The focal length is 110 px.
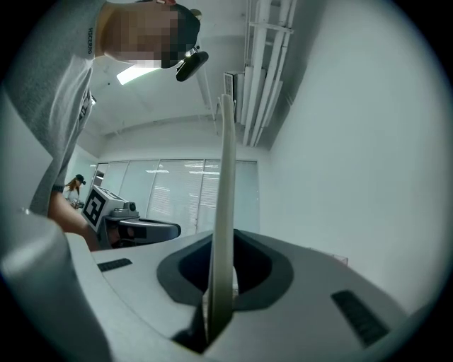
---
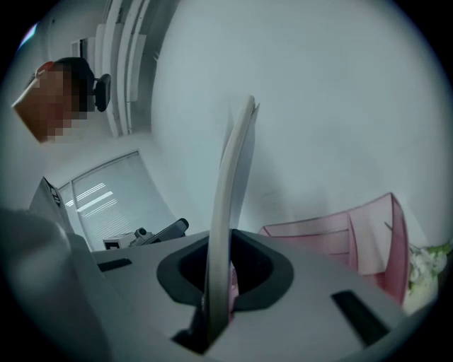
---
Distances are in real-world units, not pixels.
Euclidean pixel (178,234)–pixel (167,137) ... 4 feet
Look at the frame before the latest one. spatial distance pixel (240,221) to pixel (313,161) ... 4 feet
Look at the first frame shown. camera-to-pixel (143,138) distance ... 8 feet
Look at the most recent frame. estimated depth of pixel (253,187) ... 2 feet
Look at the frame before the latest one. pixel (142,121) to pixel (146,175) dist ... 6 feet
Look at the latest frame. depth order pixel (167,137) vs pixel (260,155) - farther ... pixel (167,137)
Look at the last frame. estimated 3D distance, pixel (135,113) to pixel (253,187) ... 8 feet
